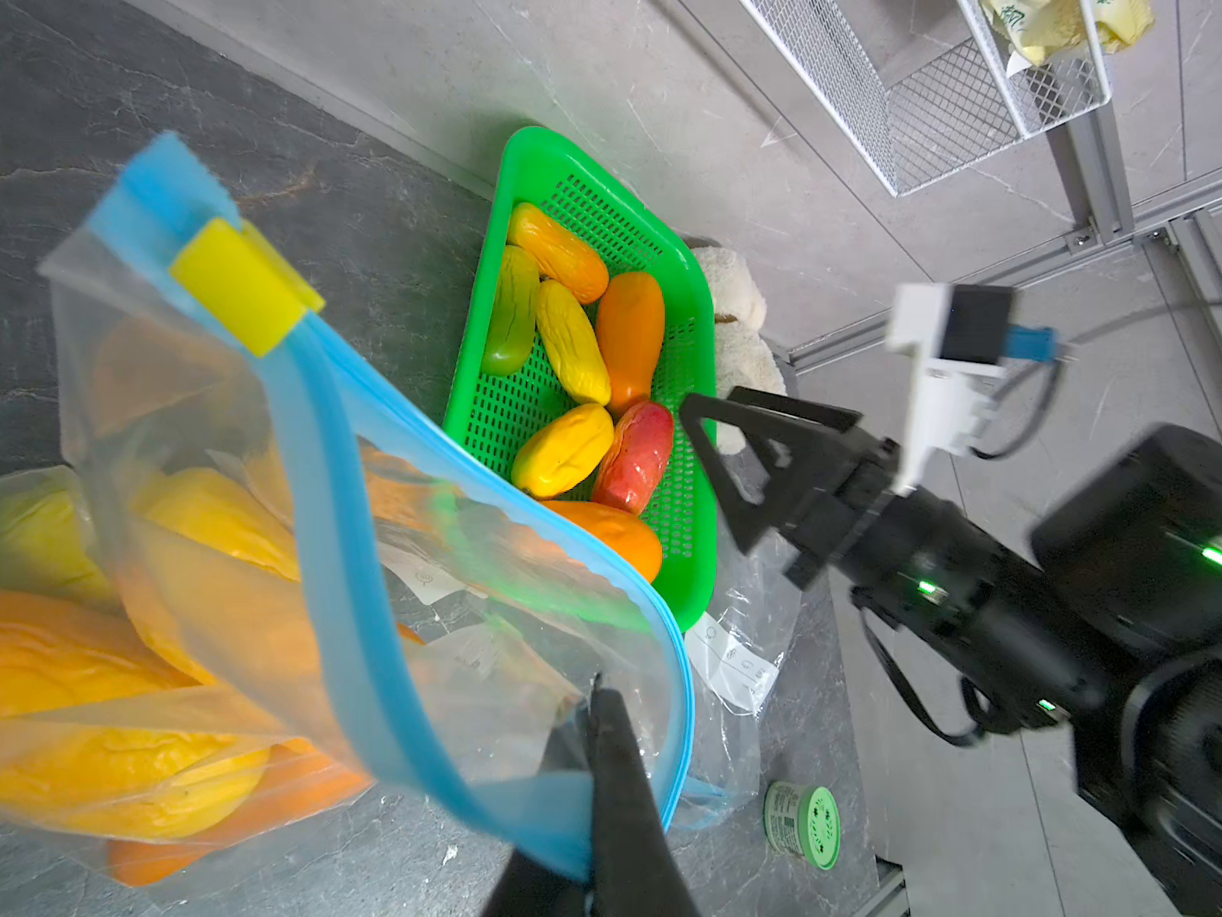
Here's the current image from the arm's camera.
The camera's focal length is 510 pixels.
- the small green tin, width
A: 144 millimetres B: 84 millimetres C: 244 millimetres D: 416 millimetres
- B
